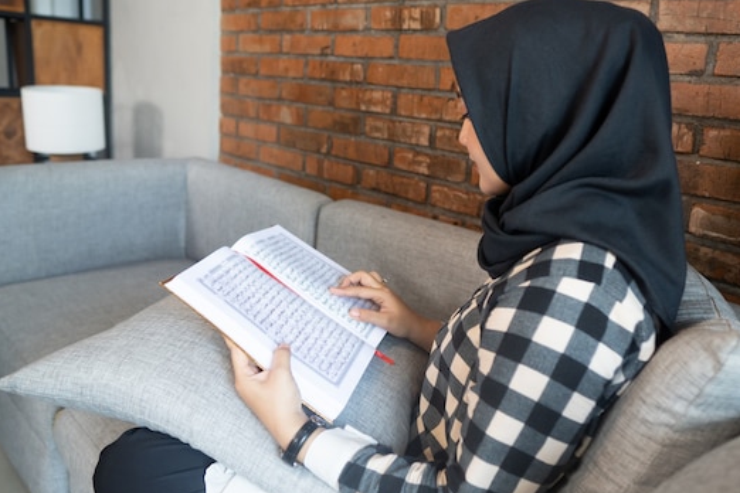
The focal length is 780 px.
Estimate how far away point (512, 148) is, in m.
0.80
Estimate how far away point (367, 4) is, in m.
1.48
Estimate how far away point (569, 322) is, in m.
0.68
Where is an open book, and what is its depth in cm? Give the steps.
Location: (285, 310)
Edge pixels: (211, 254), (362, 373)
Size in pixels = √((362 - 211)² + (373 - 254)²) = 192 px
Actual size ≈ 22.7 cm
Distance = focal length · actual size / size in pixels = 780 · 22.7 / 192 = 92.2 cm
